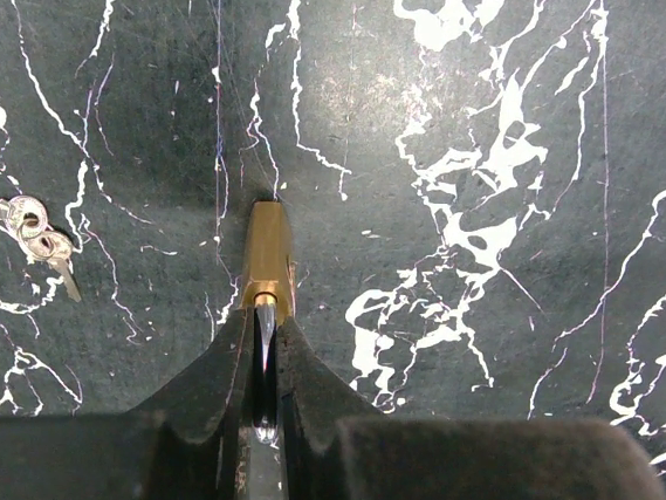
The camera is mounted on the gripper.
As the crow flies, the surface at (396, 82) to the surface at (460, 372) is 14.3 centimeters.
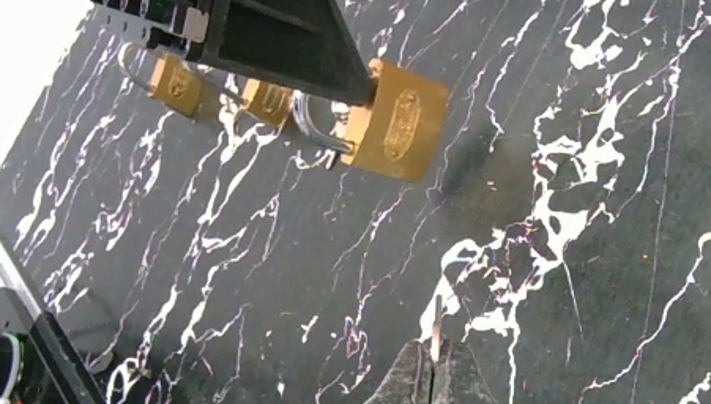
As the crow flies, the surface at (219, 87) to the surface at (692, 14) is 33.4 centimeters.
